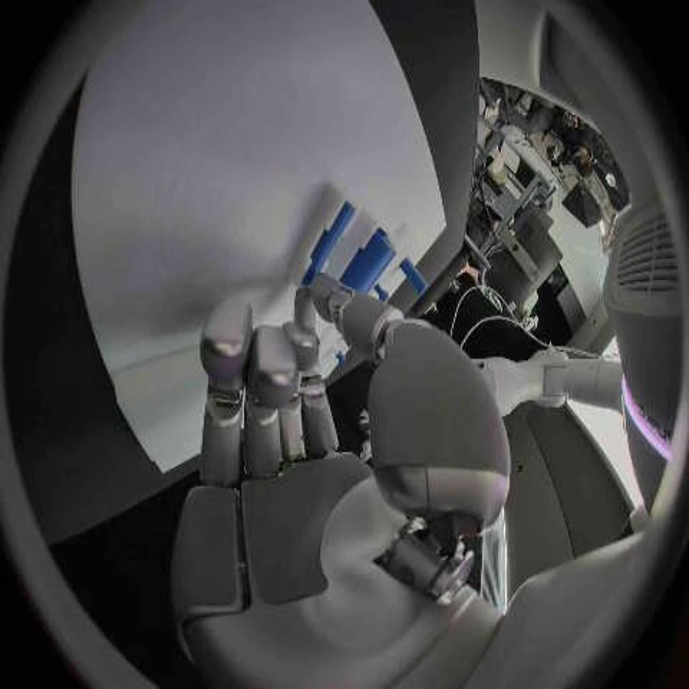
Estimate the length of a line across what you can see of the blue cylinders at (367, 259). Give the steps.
Actual size ≈ 2.3 cm
Edge pixels: (356, 252), (383, 271)
Size in the image = √((383 - 356)² + (271 - 252)²) = 33 px
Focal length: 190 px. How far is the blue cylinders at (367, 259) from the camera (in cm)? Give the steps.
Distance from the camera = focal length · actual size / size in the image = 190 · 2.3 / 33 = 13.2 cm
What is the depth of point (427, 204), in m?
0.181
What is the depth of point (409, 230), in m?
0.199
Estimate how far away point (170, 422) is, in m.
0.127
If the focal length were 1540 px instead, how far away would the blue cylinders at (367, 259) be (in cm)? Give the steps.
Distance from the camera = focal length · actual size / size in the image = 1540 · 2.3 / 33 = 107.3 cm
